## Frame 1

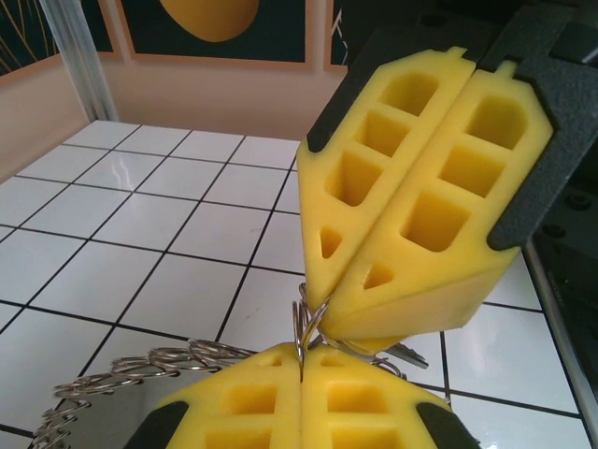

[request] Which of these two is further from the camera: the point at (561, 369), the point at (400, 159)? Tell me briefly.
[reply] The more distant is the point at (561, 369).
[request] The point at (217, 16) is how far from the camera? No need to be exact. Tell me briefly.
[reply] It's 59 cm away.
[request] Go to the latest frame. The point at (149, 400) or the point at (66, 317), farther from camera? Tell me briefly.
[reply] The point at (66, 317) is further.
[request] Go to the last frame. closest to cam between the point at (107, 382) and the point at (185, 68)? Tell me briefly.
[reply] The point at (107, 382), I think.
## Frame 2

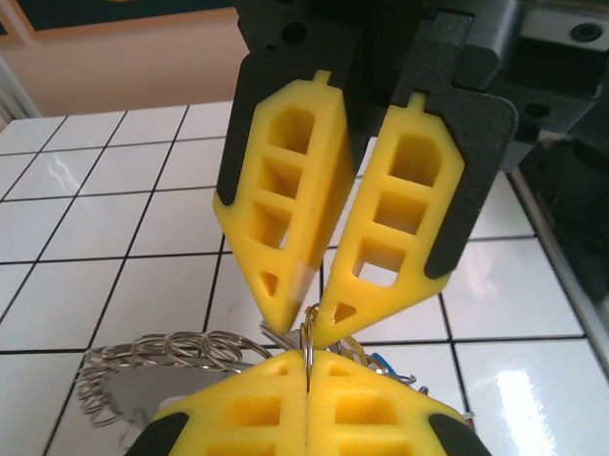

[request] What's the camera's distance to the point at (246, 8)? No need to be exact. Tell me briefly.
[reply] The depth is 10 cm.
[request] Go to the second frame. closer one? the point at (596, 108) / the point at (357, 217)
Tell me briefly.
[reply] The point at (357, 217) sits closer.
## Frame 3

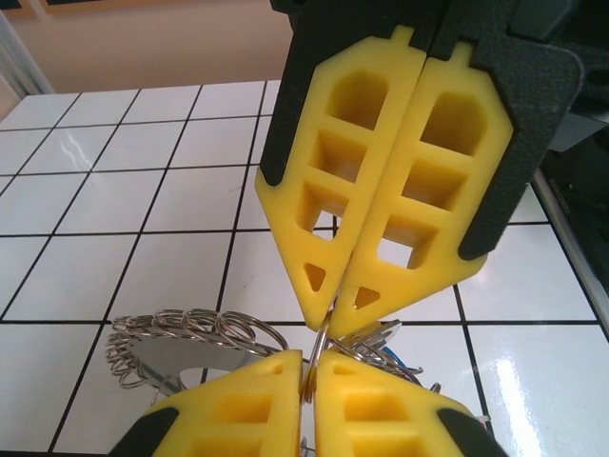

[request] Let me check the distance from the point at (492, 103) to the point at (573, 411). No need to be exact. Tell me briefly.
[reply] They're about 27 cm apart.
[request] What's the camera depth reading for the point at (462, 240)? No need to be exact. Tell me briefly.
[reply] It's about 8 cm away.
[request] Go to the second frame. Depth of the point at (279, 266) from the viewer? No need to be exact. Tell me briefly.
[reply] Close to 10 cm.
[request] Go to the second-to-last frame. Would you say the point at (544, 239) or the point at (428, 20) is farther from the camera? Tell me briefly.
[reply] The point at (544, 239) is the farther one.
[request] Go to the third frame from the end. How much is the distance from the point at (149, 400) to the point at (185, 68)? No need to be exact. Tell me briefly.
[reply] The distance is about 55 cm.
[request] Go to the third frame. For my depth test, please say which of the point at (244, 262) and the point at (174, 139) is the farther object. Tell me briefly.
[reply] Farther: the point at (174, 139)
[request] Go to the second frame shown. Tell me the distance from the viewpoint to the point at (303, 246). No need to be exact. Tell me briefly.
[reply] Somewhere near 10 cm.
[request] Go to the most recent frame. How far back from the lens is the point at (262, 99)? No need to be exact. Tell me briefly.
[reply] About 53 cm from the camera.
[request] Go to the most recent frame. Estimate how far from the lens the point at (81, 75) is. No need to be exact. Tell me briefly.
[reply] About 64 cm from the camera.
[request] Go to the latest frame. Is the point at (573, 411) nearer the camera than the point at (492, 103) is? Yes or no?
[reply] no
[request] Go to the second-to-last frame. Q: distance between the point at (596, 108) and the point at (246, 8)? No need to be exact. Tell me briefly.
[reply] approx 29 cm
